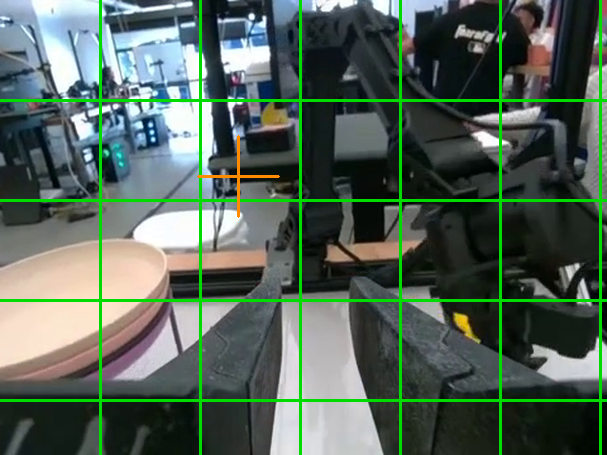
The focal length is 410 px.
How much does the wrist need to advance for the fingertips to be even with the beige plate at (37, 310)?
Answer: approximately 21.0 centimetres
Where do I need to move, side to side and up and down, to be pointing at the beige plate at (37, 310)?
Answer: left 22.0 centimetres; down 12.9 centimetres
